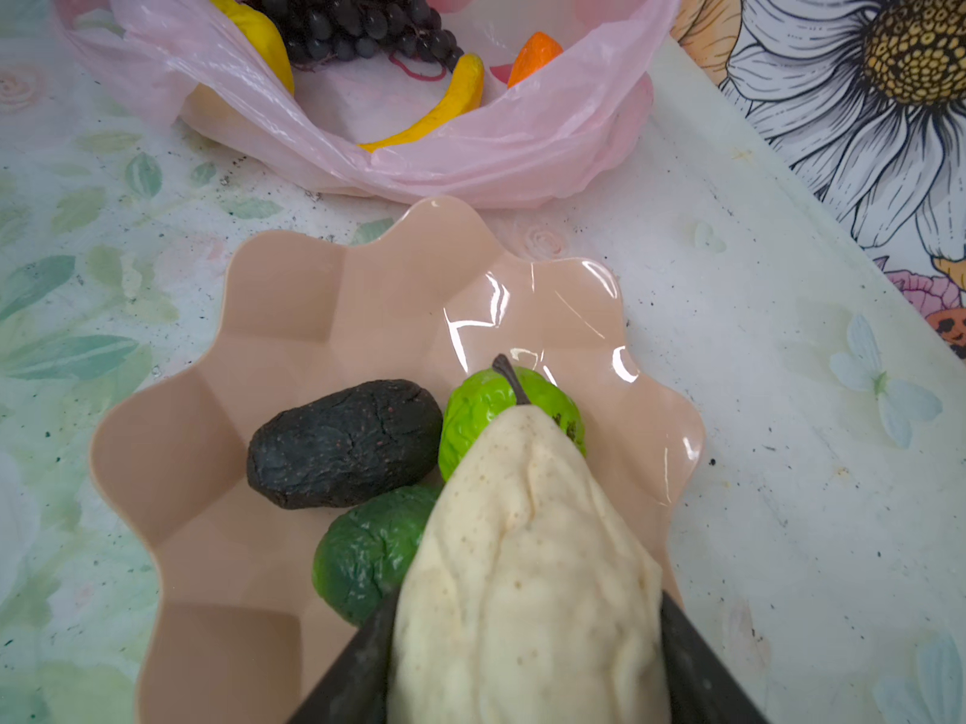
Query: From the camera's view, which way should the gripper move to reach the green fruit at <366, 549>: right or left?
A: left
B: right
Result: A: left
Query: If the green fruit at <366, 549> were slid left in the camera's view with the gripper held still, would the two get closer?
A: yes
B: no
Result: B: no
